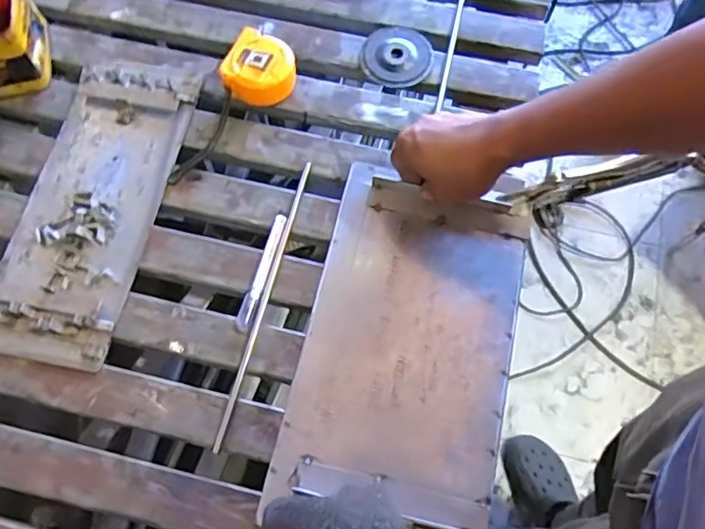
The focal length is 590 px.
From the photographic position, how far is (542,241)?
1550 mm

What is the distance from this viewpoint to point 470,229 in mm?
626

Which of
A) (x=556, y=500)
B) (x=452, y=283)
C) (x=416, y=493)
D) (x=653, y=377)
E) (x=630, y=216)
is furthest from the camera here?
(x=630, y=216)

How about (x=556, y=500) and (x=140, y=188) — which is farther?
(x=556, y=500)

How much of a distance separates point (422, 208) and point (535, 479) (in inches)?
36.38

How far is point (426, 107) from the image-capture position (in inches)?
27.41

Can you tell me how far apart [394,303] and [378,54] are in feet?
1.034

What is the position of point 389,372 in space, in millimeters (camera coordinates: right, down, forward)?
(36, 105, 571)

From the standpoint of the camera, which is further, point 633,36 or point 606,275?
point 633,36

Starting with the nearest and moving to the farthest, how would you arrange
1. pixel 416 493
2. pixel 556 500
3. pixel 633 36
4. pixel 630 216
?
pixel 416 493 → pixel 556 500 → pixel 630 216 → pixel 633 36

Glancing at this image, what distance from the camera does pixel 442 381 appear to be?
566mm

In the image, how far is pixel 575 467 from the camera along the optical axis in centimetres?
137.8

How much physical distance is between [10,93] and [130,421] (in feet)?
1.338

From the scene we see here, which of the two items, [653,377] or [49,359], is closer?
[49,359]

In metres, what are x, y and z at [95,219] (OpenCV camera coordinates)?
(-0.267, -0.047, 0.609)

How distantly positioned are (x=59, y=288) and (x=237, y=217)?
19.1 cm

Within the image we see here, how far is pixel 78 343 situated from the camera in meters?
0.572

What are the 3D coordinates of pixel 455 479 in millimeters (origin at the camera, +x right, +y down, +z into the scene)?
(93, 196, 534)

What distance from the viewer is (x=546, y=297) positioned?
150.3 centimetres

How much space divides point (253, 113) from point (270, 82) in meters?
0.064

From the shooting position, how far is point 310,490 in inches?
20.67

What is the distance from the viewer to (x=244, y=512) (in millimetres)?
525

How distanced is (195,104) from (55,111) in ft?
0.520
